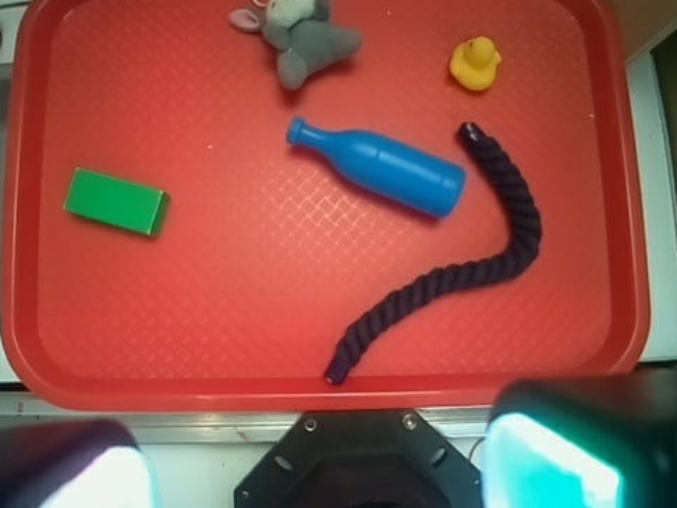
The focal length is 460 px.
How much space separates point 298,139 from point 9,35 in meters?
0.230

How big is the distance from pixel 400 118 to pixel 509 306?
14.0cm

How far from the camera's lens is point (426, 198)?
28.0 centimetres

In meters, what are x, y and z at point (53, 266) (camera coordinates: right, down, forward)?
(-0.184, 0.007, 0.285)

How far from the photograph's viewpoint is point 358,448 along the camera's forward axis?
0.261 metres

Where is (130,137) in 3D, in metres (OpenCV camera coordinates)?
(-0.137, -0.077, 0.299)

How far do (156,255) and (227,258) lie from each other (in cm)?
4.6

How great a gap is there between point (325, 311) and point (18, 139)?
0.741 ft

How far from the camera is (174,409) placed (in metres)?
0.265

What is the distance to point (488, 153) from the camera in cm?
29.4

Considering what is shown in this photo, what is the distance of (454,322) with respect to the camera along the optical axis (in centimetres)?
28.9

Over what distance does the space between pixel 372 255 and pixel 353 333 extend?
0.167ft

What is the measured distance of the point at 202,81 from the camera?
30.6 cm

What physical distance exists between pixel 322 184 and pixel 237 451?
179 mm

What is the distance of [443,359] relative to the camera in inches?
11.22

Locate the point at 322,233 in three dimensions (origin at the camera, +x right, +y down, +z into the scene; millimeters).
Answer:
(-10, -13, 293)

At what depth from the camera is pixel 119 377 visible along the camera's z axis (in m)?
0.277

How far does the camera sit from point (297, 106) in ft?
1.003
